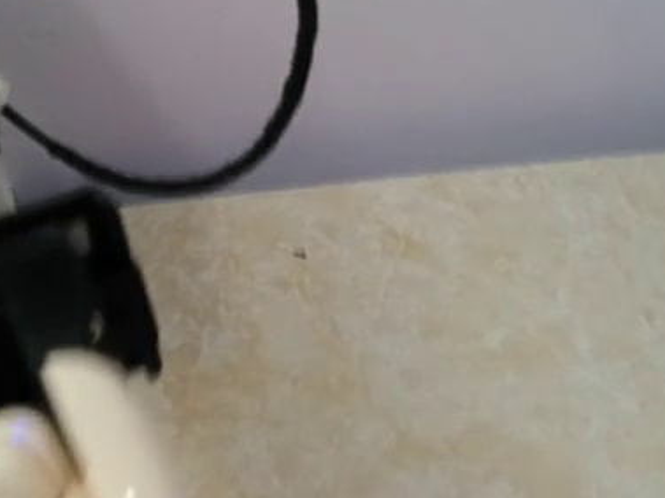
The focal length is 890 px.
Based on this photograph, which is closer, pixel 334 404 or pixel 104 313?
pixel 104 313

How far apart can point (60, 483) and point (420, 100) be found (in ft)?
2.114

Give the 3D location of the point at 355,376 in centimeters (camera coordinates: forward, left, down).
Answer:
(56.3, -1.5, 8.0)

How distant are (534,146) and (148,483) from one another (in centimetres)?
71.4

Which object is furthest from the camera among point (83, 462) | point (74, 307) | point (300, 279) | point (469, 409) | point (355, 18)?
point (355, 18)

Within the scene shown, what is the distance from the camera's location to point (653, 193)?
72.1 cm

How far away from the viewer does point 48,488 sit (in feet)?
0.503

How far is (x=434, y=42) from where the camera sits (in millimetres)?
732

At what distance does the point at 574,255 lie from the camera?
657mm

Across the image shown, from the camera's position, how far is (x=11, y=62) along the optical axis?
2.221 feet

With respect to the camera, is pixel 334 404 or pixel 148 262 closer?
pixel 334 404

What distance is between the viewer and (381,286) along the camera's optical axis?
632 millimetres

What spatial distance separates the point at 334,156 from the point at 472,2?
179mm

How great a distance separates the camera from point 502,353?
0.576 meters

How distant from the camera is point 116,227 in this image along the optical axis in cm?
23.9

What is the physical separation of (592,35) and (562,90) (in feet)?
0.181

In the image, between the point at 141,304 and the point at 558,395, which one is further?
the point at 558,395

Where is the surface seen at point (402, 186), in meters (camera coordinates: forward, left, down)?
(0.729, -0.057, -0.051)

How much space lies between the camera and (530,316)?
605mm

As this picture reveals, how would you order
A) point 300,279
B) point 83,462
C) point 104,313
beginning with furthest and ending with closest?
point 300,279, point 104,313, point 83,462

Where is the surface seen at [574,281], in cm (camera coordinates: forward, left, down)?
(63.4, -17.3, 2.3)

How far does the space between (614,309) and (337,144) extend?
0.286 meters

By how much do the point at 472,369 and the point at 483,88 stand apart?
0.969 ft
